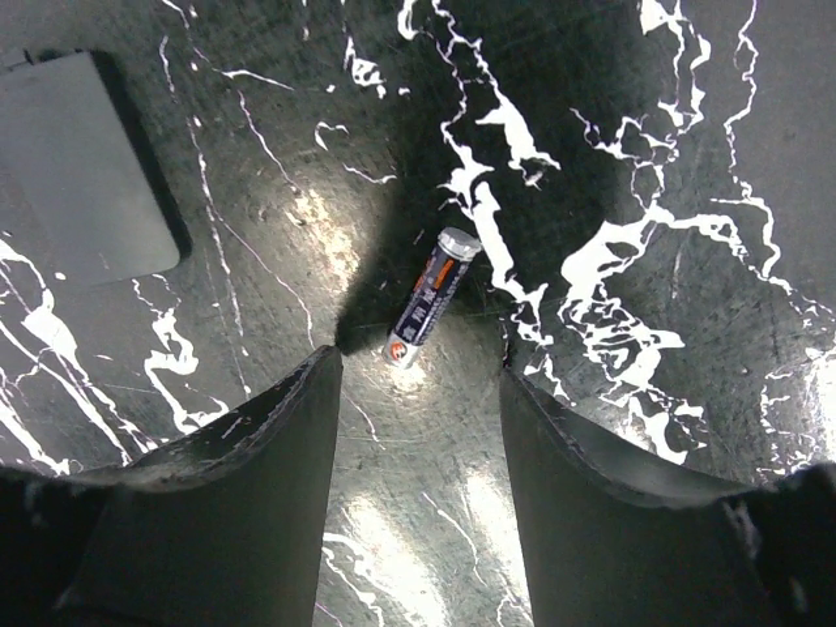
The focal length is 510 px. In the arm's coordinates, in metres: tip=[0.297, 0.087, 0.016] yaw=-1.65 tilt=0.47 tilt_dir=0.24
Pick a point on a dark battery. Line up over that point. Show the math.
Dark battery: pixel (429, 312)
Going straight down, the gripper lands at: (421, 371)
Offset right in the image ≈ 0.004 m
Offset up in the image ≈ 0.023 m
Image right, in the arm's axes = (cos(yaw), sin(yaw)) = (cos(-1.65), sin(-1.65)) = (-0.079, -0.997)
Image up, in the arm's axes = (-sin(yaw), cos(yaw)) = (0.997, -0.079)
Move = offset right · image right + offset up · image up = 0.004 · (-0.079, -0.997) + 0.023 · (0.997, -0.079) = (0.023, -0.006) m
Target = tip + move = (0.297, 0.087) + (0.023, -0.006) = (0.320, 0.081) m
Length of the move = √(0.023² + (-0.006)²) = 0.024 m
Already lined up (within 0.02 m)? 0.024 ≥ 0.02, so no
